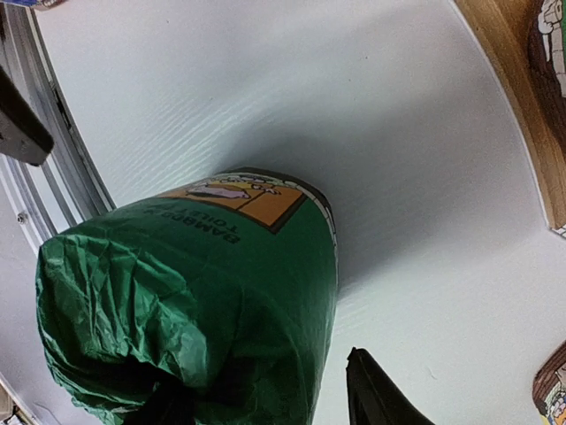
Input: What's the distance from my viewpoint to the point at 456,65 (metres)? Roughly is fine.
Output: 0.14 m
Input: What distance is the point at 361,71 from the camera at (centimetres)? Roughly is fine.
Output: 15 cm
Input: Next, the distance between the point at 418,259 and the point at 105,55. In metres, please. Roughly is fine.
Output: 0.25 m
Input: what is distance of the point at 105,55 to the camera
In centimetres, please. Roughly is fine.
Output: 17 cm
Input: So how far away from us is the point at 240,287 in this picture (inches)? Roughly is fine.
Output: 3 in
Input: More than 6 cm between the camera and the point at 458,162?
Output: yes
